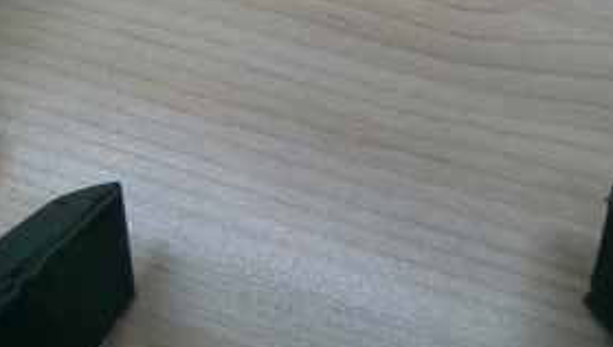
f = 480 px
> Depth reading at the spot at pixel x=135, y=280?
9.8 centimeters
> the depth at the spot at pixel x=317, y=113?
11.4 centimeters
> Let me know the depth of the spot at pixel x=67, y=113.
11.6 centimeters
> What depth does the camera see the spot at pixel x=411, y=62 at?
12.0 centimeters
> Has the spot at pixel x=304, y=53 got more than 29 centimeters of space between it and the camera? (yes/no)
no
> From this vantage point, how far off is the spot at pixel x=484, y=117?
11.2 centimeters
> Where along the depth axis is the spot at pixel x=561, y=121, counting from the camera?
11.1 centimeters
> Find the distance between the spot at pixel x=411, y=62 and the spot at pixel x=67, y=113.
8.6 centimeters
